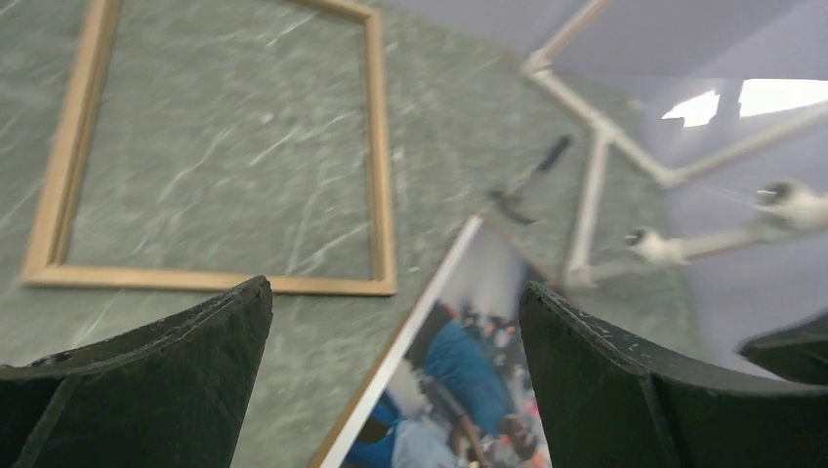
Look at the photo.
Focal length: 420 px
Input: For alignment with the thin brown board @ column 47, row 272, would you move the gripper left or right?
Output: left
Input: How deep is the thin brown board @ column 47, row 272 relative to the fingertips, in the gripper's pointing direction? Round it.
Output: 0.12 m
